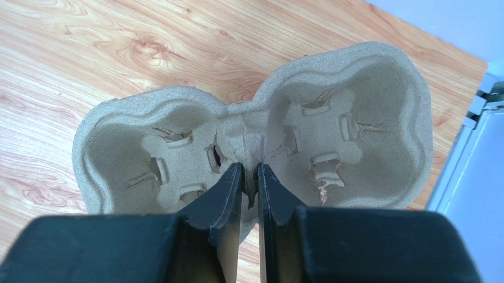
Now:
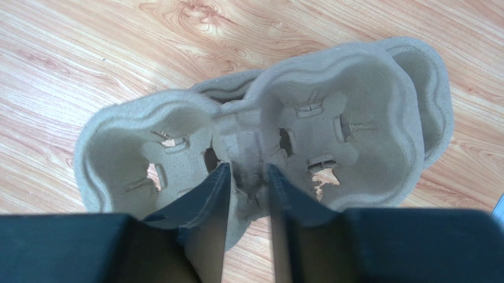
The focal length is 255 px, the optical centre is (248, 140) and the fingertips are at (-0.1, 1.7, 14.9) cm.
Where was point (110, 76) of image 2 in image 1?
[66, 109]
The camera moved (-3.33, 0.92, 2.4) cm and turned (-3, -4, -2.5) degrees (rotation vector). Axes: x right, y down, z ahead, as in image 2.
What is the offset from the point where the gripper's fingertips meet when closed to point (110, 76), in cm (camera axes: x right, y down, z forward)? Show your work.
In image 1: (66, 109)
Lens distortion: small
Corrected for the turn = (66, 109) rotated by (3, 4, 2.5) degrees = (92, 90)
Disparity in x = 92 − 110 = -18 px
Pixels from centre = 92 − 248 = -156 px
Depth = (focal length × move right − pixels from centre × move ahead) / disparity = (255 × (-3.33) − (-156) × 2.4) / (-18) = (-849.15 − (-374.4)) / (-18) = -474.75 / (-18) = 26.4 cm
Right of the camera ≈ -14.5 cm
Down from the camera ≈ -6.7 cm
Offset = (right, down, depth) − fingertips = (-14.5, -6.7, 26.4) − (-0.1, 1.7, 14.9) = (-14.4, -8.4, 11.5) cm
Between the fingers? no
